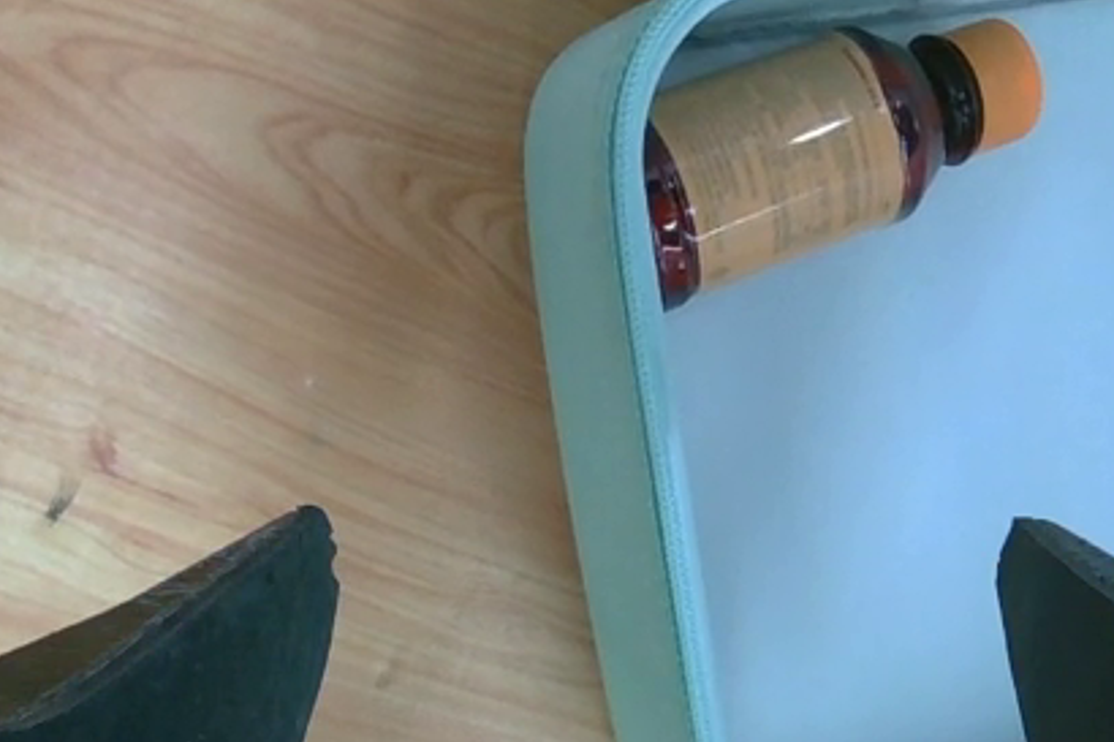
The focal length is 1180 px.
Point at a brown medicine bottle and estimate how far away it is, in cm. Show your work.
Location: (802, 142)
Opposite edges: (798, 51), (868, 228)
Size in the image = √((868 − 798)² + (228 − 51)²) = 190 px
True size ≈ 4.0 cm
Distance = focal length × true size ÷ size in the image = 1180 × 4.0 ÷ 190 = 24.8 cm
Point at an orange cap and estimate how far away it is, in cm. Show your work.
Location: (995, 47)
Opposite edges: (984, 20), (1015, 138)
Size in the image = √((1015 − 984)² + (138 − 20)²) = 122 px
True size ≈ 2.7 cm
Distance = focal length × true size ÷ size in the image = 1180 × 2.7 ÷ 122 = 26.1 cm
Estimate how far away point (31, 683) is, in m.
0.090
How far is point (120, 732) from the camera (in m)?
0.092
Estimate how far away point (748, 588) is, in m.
0.296
